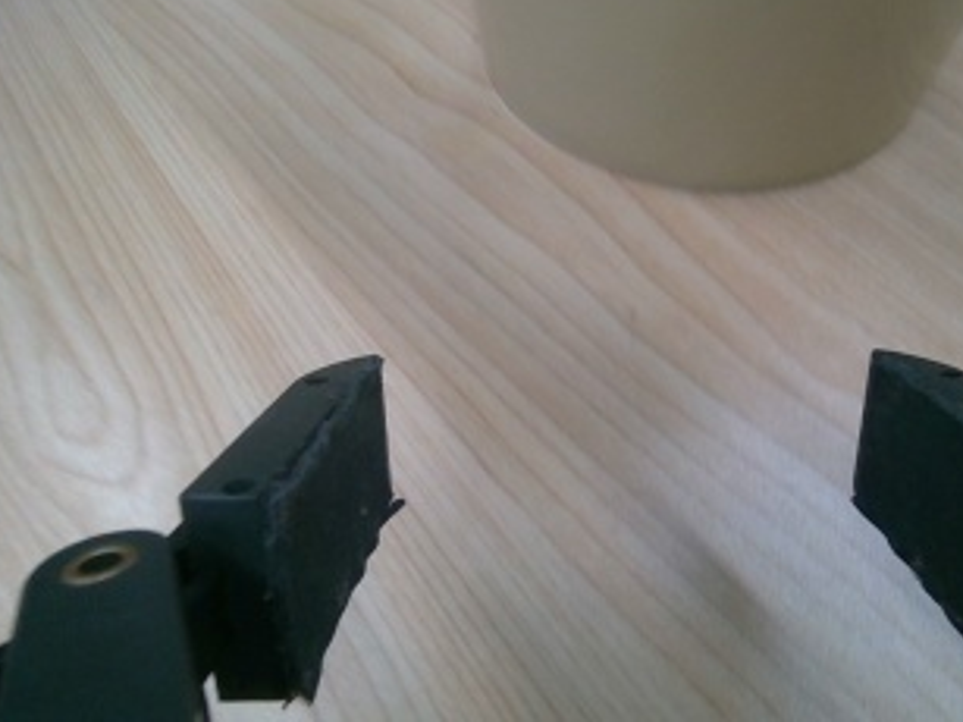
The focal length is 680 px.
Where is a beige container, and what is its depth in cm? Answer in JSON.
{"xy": [707, 76], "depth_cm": 14.6}
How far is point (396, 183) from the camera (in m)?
0.175
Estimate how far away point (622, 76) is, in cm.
15.3
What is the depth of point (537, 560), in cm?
12.8
